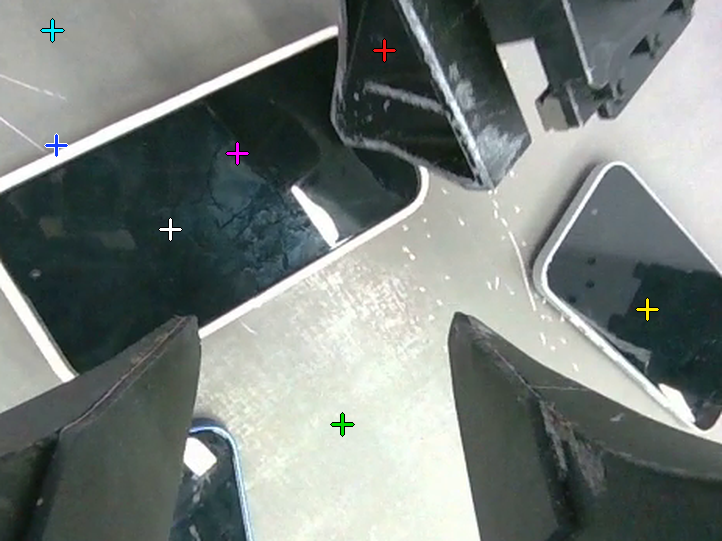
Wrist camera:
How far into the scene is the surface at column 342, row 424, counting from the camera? It's 0.246 m away.
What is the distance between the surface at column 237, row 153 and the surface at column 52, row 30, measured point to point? My estimate is 0.072 m.
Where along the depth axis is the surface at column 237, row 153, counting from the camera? It's 0.207 m away.
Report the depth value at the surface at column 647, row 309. 0.299 m.
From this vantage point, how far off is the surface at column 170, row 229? I'd estimate 0.200 m.
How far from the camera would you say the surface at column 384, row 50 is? I'd say 0.166 m.
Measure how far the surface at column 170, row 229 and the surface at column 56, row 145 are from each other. 0.046 m or so.
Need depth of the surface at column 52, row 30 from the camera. Roughly 0.189 m.
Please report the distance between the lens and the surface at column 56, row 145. Roughly 0.192 m.
